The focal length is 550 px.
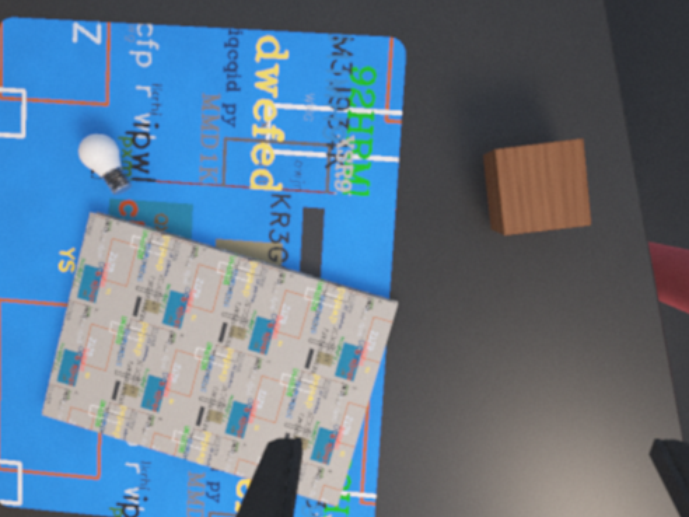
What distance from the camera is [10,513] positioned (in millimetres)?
426

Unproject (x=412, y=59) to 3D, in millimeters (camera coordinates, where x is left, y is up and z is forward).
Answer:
(-45, 131, 354)

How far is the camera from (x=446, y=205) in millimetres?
363

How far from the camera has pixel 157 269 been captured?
0.38 metres

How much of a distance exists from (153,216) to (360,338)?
6.53 inches

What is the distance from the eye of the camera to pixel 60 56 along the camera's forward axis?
1.245ft

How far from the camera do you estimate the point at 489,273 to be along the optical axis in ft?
1.20

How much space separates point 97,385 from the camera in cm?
39.5

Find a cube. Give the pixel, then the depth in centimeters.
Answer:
[537, 187], 30.7 centimeters

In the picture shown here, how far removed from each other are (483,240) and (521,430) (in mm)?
135

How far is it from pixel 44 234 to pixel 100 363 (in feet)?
0.32

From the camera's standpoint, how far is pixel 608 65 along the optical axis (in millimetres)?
340

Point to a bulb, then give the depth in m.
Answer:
(104,161), 0.364 m

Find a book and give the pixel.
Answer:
[214, 353]

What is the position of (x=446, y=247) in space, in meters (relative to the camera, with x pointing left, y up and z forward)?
(-0.069, 0.008, 0.366)

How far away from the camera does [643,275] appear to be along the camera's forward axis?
0.35 meters
